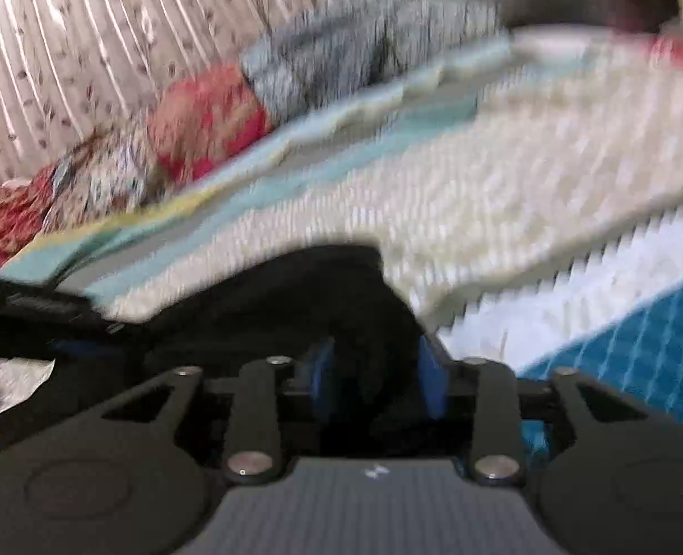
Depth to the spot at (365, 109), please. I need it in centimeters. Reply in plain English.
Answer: The spot at (365, 109) sits 56.5 cm from the camera.
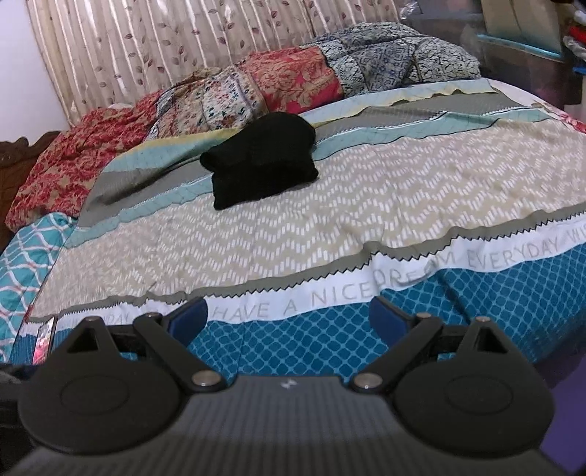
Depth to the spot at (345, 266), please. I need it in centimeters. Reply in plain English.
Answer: The spot at (345, 266) sits 29.4 cm from the camera.
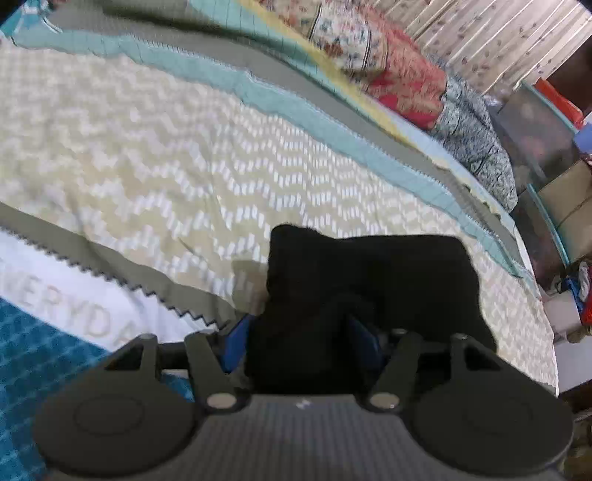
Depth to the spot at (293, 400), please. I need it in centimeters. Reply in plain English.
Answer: The spot at (293, 400) sits 6.1 cm from the camera.
